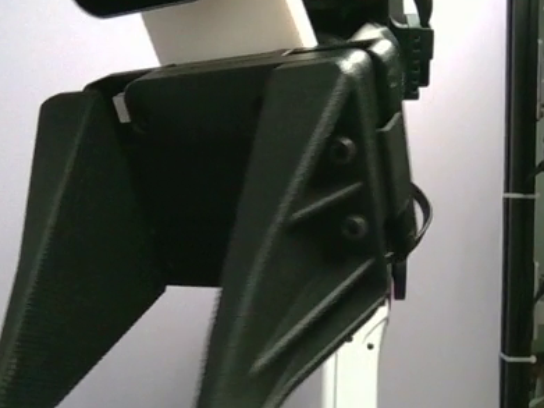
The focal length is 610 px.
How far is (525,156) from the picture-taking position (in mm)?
737

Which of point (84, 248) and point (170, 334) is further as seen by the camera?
point (170, 334)

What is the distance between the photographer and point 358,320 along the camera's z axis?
16.0cm

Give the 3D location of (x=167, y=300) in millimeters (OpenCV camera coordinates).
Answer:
(-130, 121, 760)

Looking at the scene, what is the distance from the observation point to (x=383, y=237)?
0.163m

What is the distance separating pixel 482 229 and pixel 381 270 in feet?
2.116

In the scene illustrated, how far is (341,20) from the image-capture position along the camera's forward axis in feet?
0.737

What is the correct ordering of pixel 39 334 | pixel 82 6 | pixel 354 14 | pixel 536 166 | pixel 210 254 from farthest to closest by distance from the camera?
pixel 536 166
pixel 354 14
pixel 210 254
pixel 82 6
pixel 39 334

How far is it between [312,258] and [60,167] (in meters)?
0.069

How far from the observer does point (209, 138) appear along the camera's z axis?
17.2 cm

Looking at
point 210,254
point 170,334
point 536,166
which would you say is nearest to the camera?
point 210,254

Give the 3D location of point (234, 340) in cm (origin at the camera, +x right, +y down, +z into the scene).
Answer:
(-0.8, 2.8, 12.3)

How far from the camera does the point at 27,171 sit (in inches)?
29.95

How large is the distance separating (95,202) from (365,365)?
35.5 cm

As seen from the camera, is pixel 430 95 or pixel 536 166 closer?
pixel 536 166

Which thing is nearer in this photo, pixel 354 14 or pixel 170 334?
pixel 354 14

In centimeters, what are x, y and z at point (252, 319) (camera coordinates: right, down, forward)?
(-0.4, 2.4, 12.6)

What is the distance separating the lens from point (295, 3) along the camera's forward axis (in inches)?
6.78

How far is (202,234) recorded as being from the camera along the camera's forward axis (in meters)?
0.187

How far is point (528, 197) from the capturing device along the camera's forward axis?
73.6 centimetres

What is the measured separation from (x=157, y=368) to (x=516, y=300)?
1.508 ft

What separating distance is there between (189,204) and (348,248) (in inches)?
2.08
